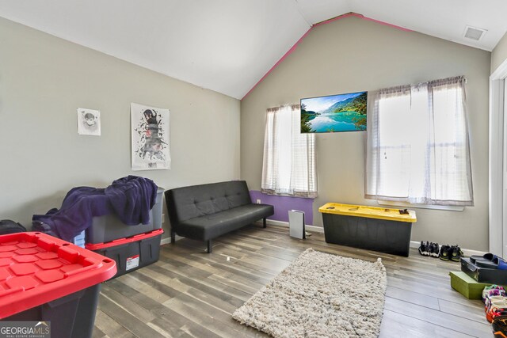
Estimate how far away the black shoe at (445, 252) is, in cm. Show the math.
Opposite edges: (445, 244), (445, 260)
Real size across the line of sight ~ 19.1 cm
Size in the image = 260 - 244 = 16 px
Focal length ~ 240 px
Depth = focal length * real size / size in the image = 240 * 19.1 / 16 = 286.5 cm
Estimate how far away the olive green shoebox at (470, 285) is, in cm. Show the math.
Opposite edges: (448, 274), (483, 290)
Real size across the line of sight ~ 31.7 cm
Size in the image = sqrt((483 - 448)**2 + (290 - 274)**2) = 38 px
Depth = focal length * real size / size in the image = 240 * 31.7 / 38 = 200.2 cm
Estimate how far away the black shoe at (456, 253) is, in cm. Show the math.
Opposite edges: (456, 245), (456, 262)
Real size across the line of sight ~ 19.6 cm
Size in the image = 262 - 245 = 17 px
Depth = focal length * real size / size in the image = 240 * 19.6 / 17 = 276.7 cm
